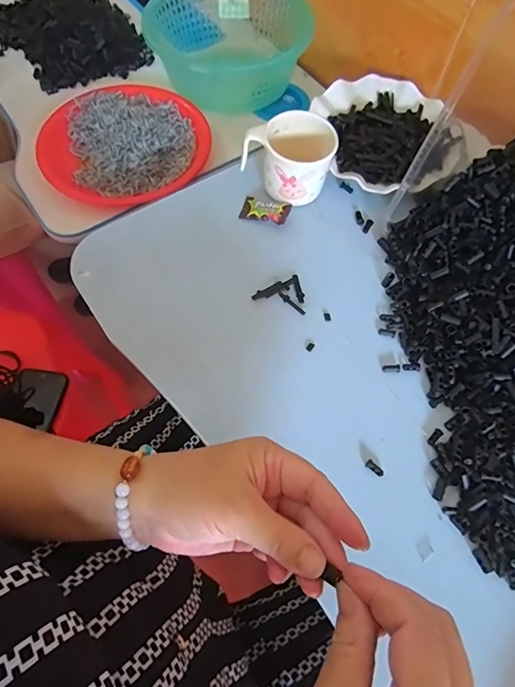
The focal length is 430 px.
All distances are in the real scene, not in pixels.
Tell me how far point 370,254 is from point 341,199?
3.14 inches

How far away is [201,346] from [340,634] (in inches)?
11.44

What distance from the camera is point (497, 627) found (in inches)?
13.28

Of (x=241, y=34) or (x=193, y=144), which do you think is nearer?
(x=193, y=144)

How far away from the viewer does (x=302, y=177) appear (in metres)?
0.449

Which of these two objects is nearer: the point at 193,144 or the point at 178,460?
the point at 178,460

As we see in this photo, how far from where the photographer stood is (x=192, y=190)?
496 millimetres

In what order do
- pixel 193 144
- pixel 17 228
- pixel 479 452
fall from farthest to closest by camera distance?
pixel 17 228 > pixel 193 144 > pixel 479 452

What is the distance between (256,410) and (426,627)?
25.3 cm

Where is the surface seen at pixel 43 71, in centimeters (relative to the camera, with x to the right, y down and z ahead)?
(-34.1, -43.3, 69.0)

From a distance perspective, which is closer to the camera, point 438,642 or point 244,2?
point 438,642

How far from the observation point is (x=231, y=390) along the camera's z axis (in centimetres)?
43.0

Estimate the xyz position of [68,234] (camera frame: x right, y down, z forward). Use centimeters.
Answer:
(-24.1, -13.9, 55.4)

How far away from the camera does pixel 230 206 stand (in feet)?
1.605

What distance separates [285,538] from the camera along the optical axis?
23.6cm

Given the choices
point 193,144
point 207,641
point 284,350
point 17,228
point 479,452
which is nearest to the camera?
point 207,641

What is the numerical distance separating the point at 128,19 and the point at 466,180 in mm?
670

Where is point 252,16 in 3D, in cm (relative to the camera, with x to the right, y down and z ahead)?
(-0.8, -52.3, 69.1)

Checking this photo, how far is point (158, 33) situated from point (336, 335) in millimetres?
560

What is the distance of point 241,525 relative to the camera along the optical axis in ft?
0.774

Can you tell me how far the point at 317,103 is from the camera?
0.532 metres

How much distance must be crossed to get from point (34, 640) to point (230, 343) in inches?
11.36

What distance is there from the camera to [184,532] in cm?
24.7
